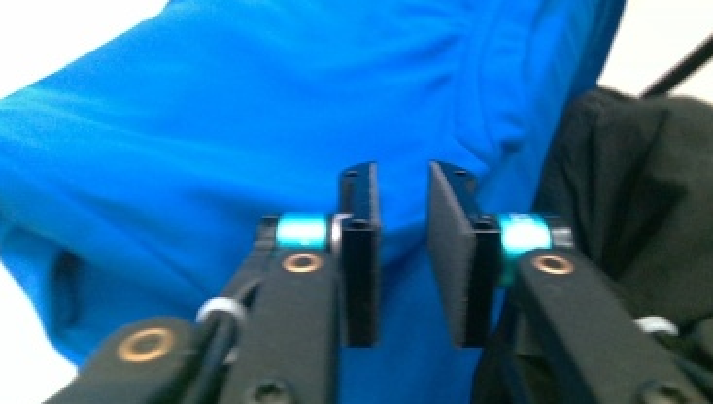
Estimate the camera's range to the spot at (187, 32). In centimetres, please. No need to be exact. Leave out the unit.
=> 18
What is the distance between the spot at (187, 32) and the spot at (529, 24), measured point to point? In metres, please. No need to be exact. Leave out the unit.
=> 0.15
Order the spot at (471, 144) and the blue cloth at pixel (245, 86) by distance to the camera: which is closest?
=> spot at (471, 144)
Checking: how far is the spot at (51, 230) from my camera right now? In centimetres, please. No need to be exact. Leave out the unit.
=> 12
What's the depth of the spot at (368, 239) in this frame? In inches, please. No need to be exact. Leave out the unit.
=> 3
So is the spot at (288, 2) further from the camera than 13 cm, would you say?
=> Yes.
